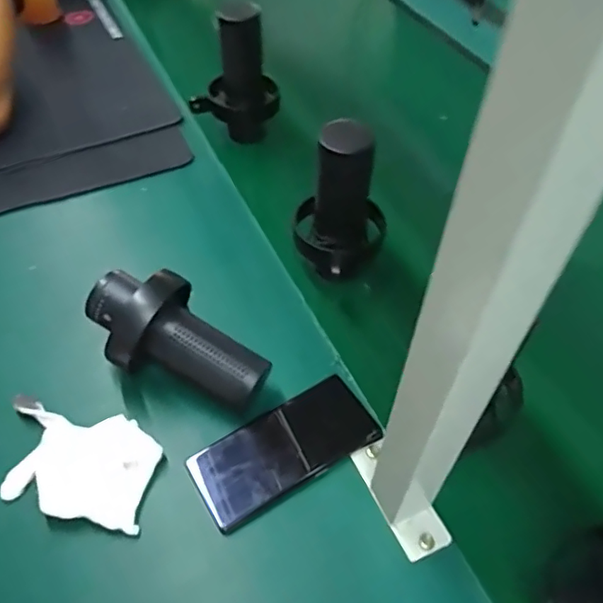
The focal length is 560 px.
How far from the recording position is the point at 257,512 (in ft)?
1.49

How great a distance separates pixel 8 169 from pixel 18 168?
0.042ft

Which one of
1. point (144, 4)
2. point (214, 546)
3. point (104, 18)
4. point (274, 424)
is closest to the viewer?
point (214, 546)

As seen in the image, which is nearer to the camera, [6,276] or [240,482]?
[240,482]

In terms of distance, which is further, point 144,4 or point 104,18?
point 144,4

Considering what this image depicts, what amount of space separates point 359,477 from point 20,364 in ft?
1.14

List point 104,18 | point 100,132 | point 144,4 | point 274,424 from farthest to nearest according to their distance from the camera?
1. point 144,4
2. point 104,18
3. point 100,132
4. point 274,424

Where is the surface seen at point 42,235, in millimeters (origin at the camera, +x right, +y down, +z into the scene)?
(-305, -78, 653)

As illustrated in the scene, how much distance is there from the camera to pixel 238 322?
0.60 meters

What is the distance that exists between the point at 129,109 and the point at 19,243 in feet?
0.91

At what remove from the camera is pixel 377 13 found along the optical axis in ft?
4.27

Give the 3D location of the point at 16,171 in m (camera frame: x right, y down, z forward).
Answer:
(-0.370, -0.169, 0.722)

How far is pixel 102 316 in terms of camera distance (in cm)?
49.5

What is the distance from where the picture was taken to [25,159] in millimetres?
738

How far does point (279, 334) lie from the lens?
582 mm

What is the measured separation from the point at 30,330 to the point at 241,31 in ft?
1.43

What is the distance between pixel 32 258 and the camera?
0.62 m

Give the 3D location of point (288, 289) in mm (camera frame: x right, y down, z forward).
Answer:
(-14, -13, 604)

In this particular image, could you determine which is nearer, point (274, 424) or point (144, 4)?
point (274, 424)

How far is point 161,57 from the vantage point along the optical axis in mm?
1265

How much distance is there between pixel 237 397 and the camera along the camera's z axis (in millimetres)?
485

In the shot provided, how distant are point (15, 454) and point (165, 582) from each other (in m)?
0.17

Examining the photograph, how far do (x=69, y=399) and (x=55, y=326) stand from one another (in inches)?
3.29
